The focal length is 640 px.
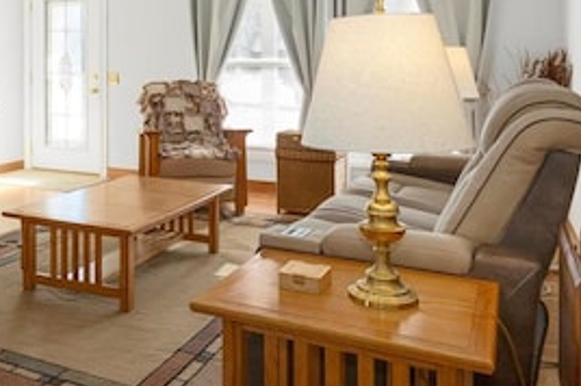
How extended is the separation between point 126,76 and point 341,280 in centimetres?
484

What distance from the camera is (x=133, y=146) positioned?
6166mm

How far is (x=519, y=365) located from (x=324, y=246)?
0.55 m

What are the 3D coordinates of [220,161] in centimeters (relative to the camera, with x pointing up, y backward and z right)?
(23, -457, -52)

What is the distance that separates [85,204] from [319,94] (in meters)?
2.07

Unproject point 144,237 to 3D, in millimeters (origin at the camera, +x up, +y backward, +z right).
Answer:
(-249, -3609, -841)

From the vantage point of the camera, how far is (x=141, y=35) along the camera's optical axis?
596 centimetres

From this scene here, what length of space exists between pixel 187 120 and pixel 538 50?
8.80 feet

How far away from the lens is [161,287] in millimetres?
3260

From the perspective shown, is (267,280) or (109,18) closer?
(267,280)

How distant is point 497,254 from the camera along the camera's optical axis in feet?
6.20

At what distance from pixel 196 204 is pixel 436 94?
7.02 ft

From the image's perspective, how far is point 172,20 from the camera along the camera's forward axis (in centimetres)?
585

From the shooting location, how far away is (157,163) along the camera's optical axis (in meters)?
4.54

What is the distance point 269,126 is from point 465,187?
3894 mm

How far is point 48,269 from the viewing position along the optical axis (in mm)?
3288

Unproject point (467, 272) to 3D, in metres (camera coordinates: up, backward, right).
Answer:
(-0.19, -1.86, 0.45)

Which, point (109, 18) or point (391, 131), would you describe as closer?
point (391, 131)

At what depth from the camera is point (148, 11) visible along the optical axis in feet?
19.4

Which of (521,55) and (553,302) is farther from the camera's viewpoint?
(521,55)

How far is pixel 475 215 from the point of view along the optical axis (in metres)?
1.94

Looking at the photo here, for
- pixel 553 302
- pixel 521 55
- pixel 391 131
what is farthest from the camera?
pixel 521 55

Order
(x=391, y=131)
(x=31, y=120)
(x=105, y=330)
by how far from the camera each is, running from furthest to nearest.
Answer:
(x=31, y=120) → (x=105, y=330) → (x=391, y=131)
